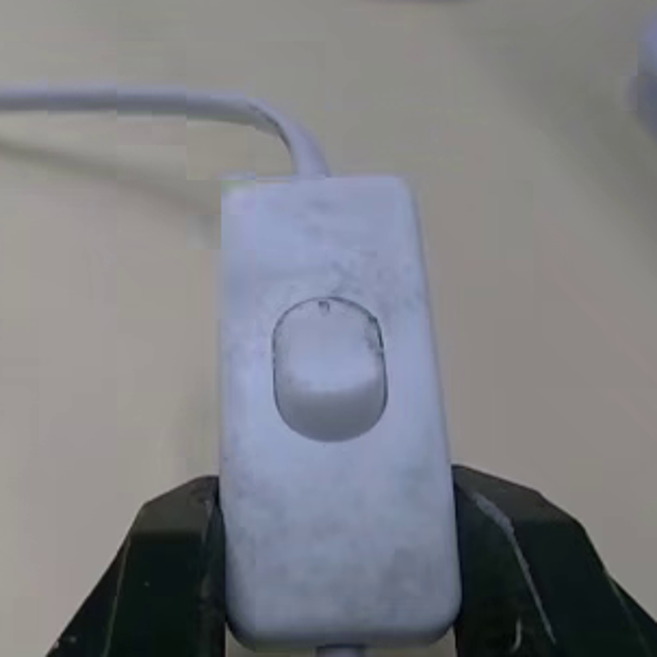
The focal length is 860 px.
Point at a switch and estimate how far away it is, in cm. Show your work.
Pixel: (335, 389)
Edges: (274, 369), (384, 369)
Apparent size = 384 - 274 = 110 px
Actual size ~ 1.1 cm
Distance = focal length * actual size / apparent size = 860 * 1.1 / 110 = 8.6 cm
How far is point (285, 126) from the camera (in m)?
0.13
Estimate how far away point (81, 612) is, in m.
0.07
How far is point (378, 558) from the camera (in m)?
0.08
